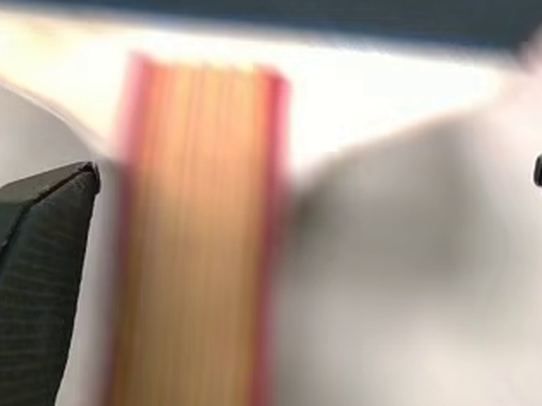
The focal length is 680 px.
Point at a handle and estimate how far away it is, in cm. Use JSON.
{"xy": [193, 281], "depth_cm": 9.5}
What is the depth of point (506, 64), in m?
0.121
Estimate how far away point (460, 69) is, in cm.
11.9
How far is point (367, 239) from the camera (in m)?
0.119
